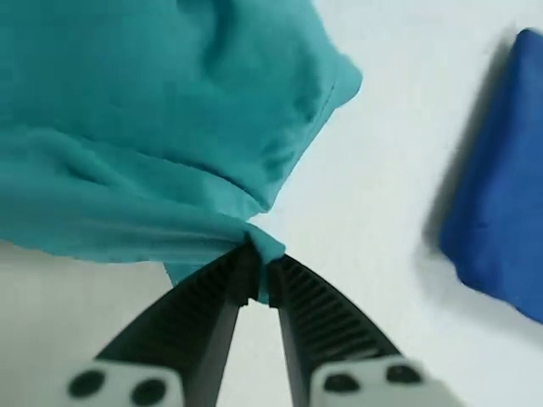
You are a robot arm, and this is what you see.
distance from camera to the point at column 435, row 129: 8.5 inches.
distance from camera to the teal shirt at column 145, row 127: 7.0 inches.
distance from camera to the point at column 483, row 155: 8.1 inches.
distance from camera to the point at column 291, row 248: 8.3 inches.
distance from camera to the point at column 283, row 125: 7.0 inches.
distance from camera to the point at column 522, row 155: 7.9 inches.
